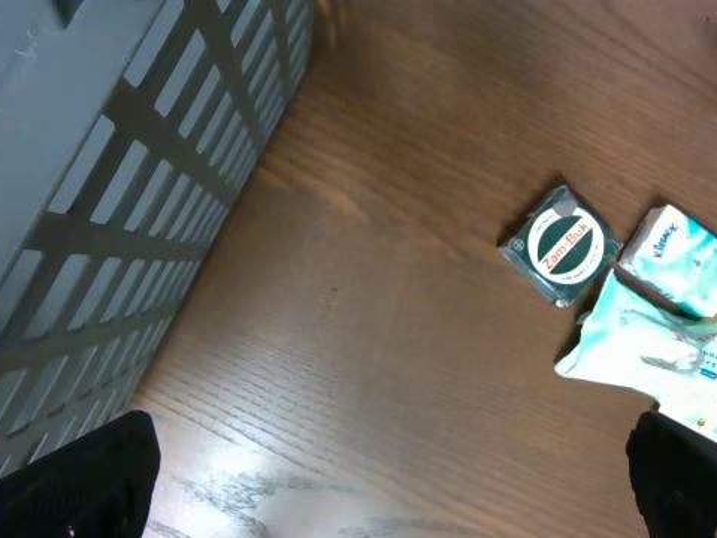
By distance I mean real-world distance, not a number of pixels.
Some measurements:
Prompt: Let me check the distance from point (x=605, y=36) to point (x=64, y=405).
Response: 42.2 centimeters

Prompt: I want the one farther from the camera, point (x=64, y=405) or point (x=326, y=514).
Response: Point (x=326, y=514) lies farther out.

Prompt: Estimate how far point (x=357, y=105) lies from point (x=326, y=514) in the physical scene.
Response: Approximately 29.5 centimeters.

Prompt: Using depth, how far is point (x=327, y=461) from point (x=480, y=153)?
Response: Estimated: 25.0 centimeters.

